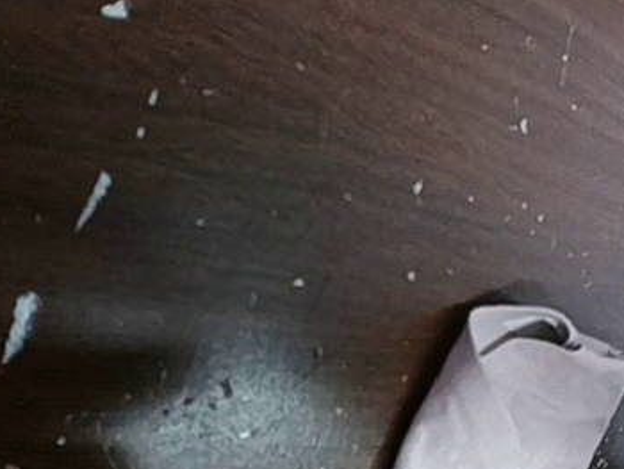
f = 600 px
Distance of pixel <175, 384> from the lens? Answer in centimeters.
The depth is 10.4 centimeters.
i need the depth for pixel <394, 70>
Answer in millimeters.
Somewhere near 119 millimeters.
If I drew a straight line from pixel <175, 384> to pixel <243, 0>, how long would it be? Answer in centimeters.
Approximately 6.8 centimeters.
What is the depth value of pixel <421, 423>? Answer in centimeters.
I'd say 14.3 centimeters.
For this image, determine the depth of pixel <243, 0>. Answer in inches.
3.9 inches.
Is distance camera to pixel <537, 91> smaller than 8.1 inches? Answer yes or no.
Yes.
